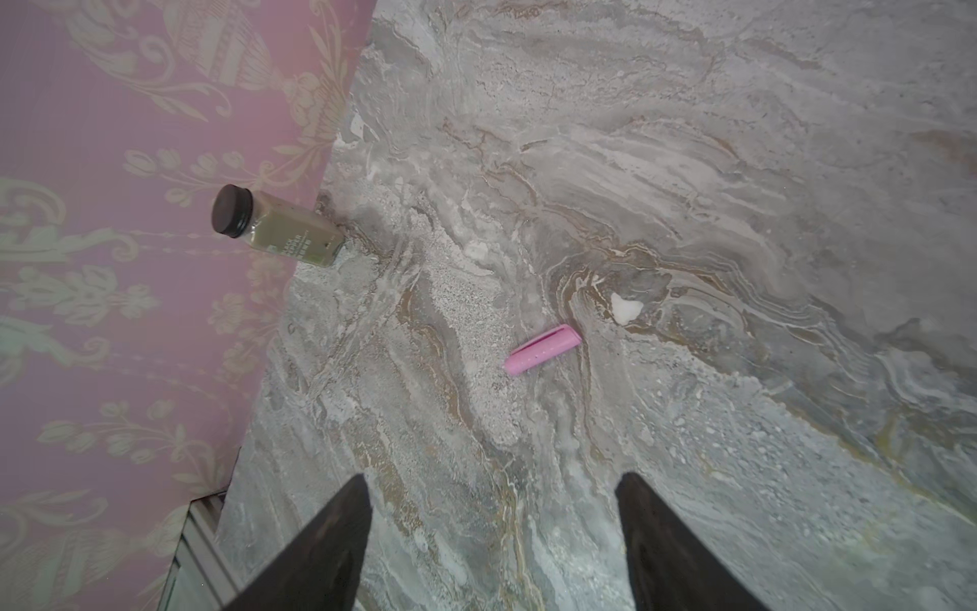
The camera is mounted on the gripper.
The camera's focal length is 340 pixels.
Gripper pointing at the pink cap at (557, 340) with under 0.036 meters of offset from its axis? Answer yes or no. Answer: no
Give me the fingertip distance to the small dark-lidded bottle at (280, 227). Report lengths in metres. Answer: Looks like 0.322 meters.
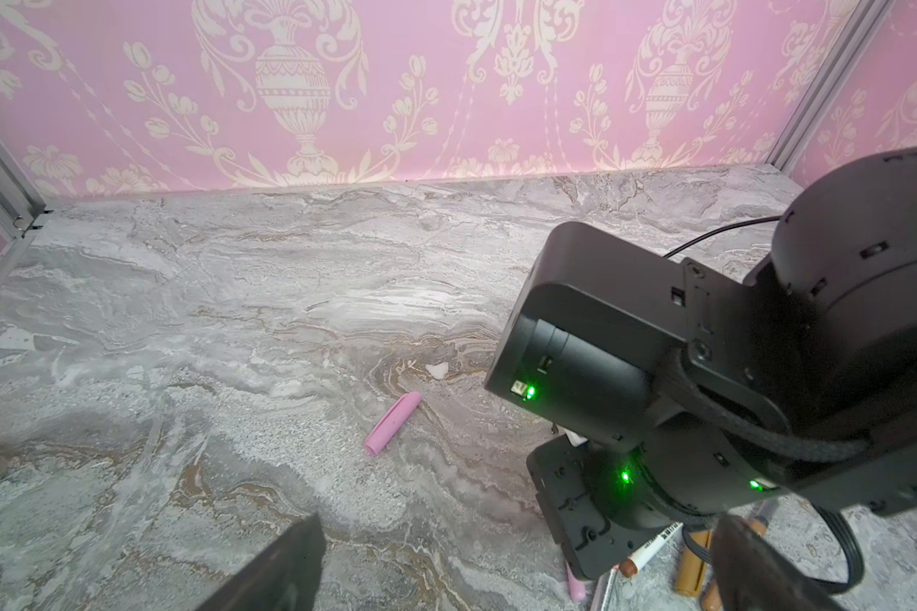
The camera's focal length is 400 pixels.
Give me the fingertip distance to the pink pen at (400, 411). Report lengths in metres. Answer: Looks like 0.263 meters.
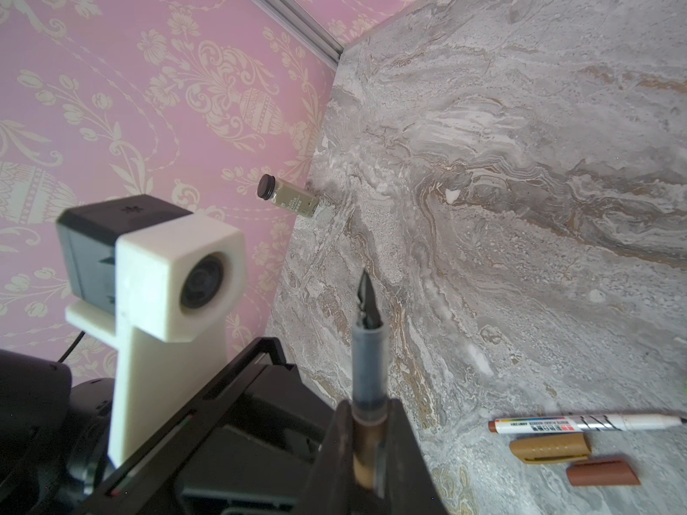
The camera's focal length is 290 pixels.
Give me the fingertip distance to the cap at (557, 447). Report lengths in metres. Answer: Looks like 0.213 meters.
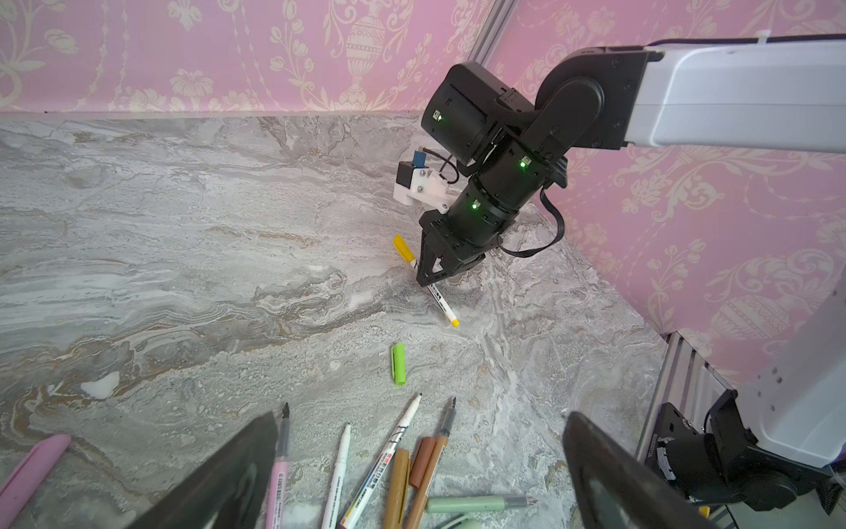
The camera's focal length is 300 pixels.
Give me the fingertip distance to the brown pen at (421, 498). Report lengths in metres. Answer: Looks like 0.226 meters.
